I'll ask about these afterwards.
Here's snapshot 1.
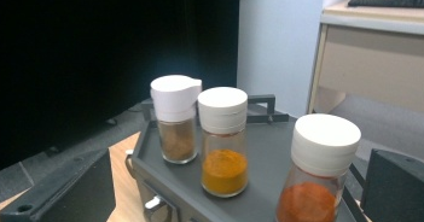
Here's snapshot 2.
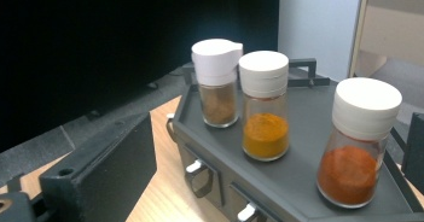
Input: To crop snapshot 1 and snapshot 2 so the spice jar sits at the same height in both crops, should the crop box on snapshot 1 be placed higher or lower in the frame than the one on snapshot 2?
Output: lower
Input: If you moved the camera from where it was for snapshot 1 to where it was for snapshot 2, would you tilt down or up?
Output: down
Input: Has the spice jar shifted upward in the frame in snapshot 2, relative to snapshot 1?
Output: yes
